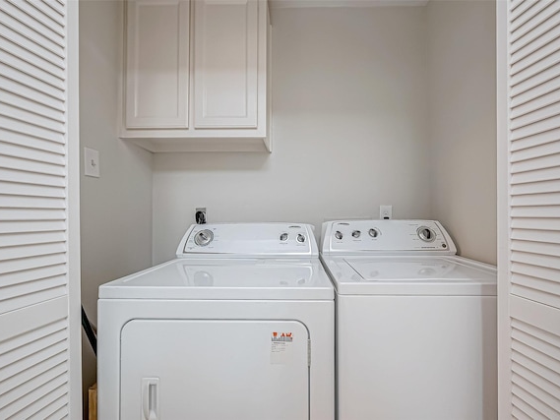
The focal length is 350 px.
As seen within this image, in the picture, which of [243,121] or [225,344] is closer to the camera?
[225,344]

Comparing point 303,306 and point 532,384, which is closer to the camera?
point 532,384

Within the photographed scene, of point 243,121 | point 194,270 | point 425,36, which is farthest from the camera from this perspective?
point 425,36

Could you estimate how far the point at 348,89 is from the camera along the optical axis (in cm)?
225

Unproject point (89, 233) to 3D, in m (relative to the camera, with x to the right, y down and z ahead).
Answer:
(-0.86, 0.11, 1.61)

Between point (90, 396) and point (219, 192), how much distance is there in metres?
1.30

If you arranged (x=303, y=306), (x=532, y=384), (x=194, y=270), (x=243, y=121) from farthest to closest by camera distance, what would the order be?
1. (x=243, y=121)
2. (x=194, y=270)
3. (x=303, y=306)
4. (x=532, y=384)

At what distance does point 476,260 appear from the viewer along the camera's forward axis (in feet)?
5.36

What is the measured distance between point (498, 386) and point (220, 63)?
1801mm

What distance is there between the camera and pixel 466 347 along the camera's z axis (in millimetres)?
1115

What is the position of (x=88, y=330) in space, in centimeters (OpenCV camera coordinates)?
(-70, 44, 131)

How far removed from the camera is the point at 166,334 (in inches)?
44.4

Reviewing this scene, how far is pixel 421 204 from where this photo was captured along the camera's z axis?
2.25 metres

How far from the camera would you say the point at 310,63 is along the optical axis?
2263 millimetres

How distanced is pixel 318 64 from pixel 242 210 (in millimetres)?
1056

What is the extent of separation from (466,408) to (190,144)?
189cm

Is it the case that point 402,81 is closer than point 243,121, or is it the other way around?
point 243,121

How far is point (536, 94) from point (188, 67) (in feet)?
5.20

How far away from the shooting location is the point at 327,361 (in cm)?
111

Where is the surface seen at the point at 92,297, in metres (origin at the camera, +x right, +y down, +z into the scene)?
(-0.85, 0.40, 1.62)

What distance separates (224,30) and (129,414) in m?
1.77

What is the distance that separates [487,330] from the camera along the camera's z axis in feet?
3.66

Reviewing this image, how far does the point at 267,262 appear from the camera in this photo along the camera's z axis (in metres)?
1.73
